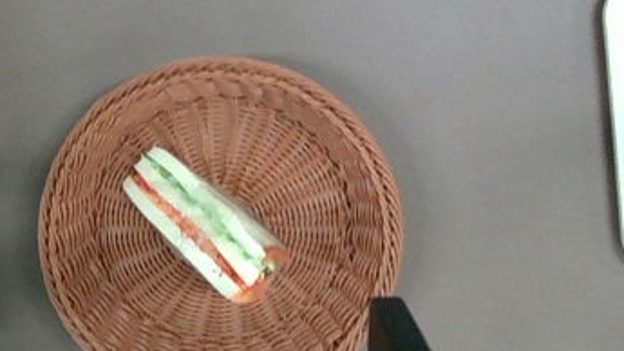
> left or right for the sandwich
Reply in plain English.
Relative to the gripper, the sandwich is on the left.
> I'd like the distance from the camera to the sandwich. Roughly is fine. Reply in plain English.
The distance between the lens and the sandwich is 525 mm.
